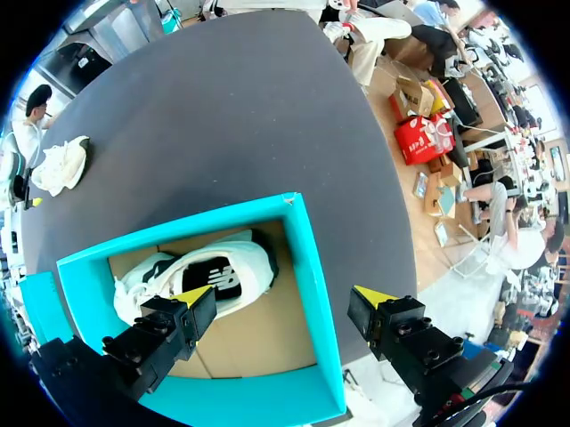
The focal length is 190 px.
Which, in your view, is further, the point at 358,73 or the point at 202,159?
the point at 358,73

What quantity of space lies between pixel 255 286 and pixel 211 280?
0.323ft

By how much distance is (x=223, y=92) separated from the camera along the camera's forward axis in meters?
0.288

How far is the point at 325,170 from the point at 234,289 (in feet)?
0.741

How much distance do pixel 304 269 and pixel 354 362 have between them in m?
0.291

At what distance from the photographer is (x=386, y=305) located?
0.235 ft

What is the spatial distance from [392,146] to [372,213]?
3.825 ft

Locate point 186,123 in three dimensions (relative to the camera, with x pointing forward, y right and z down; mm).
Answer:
(279, -176, -172)

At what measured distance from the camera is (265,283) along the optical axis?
182mm

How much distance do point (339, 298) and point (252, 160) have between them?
0.880 ft

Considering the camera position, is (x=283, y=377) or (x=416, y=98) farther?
(x=416, y=98)

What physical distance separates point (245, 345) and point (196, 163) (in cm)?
31.8

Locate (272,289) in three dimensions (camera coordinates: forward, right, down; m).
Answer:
(0.275, -0.016, 0.111)

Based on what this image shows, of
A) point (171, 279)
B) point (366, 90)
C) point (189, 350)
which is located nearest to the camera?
point (189, 350)

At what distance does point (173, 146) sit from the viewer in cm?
27.4

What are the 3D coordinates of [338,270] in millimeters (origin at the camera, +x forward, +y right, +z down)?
(290, 90, 87)

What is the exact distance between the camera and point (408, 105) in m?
0.947

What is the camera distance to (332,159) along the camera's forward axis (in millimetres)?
299

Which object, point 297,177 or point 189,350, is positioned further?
point 297,177

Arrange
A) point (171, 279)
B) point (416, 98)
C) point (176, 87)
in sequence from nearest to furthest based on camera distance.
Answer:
1. point (171, 279)
2. point (176, 87)
3. point (416, 98)

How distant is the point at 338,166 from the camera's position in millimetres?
299

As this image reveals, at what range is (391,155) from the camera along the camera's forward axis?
1.027 ft

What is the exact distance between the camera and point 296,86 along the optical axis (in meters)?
0.302
